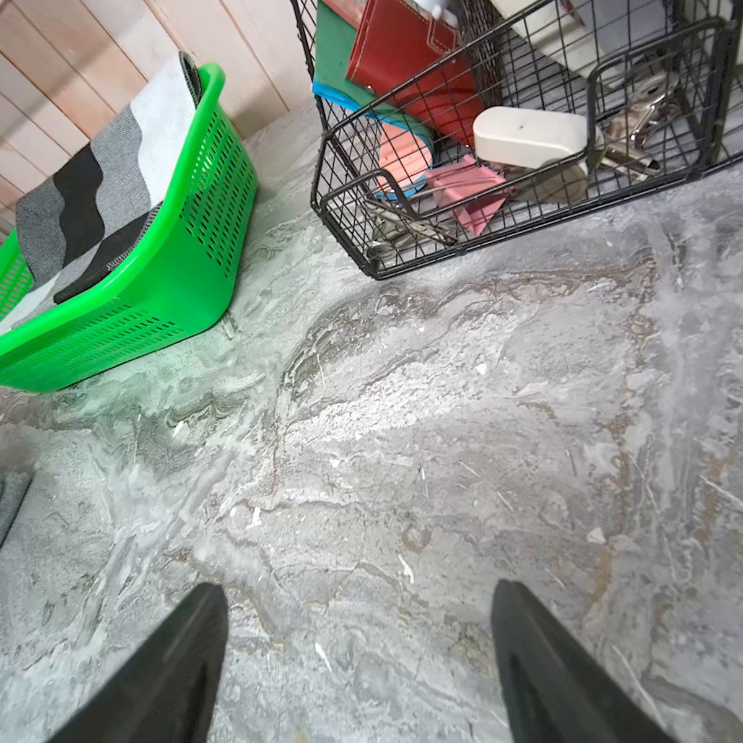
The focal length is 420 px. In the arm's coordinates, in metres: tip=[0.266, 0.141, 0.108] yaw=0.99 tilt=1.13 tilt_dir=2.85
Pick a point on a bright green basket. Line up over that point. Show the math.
Bright green basket: at (165, 295)
Going straight down, the gripper lands at: (496, 631)
Gap right in the image ≈ -0.202 m
Gap up in the image ≈ 0.211 m
Image right, in the arm's axes = (cos(yaw), sin(yaw)) = (cos(0.99), sin(0.99)) = (0.549, 0.836)
Image up, in the arm's axes = (-sin(yaw), cos(yaw)) = (-0.836, 0.549)
Move = gap right · image right + gap up · image up = -0.202 · (0.549, 0.836) + 0.211 · (-0.836, 0.549) = (-0.287, -0.053) m
New position = tip + move = (0.266, 0.141) + (-0.287, -0.053) = (-0.021, 0.088) m
Length of the move = √((-0.287)² + (-0.053)²) = 0.292 m
Lined up before the move (within 0.02 m)? 0.292 ≥ 0.02, so no
